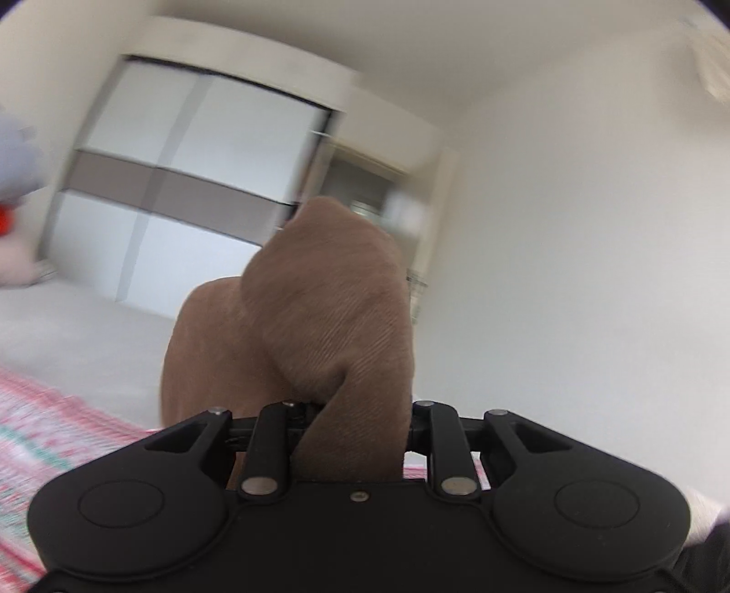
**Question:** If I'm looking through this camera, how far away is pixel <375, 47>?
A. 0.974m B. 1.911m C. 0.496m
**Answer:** B.

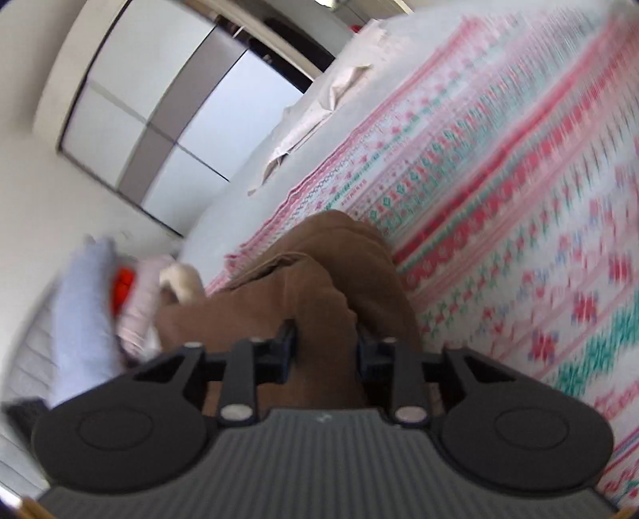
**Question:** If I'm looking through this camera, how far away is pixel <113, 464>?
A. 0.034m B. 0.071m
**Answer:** A.

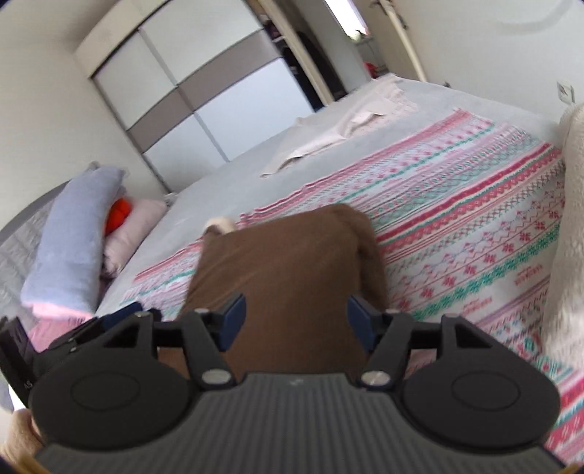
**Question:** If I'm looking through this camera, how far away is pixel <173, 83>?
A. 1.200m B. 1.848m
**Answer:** B.

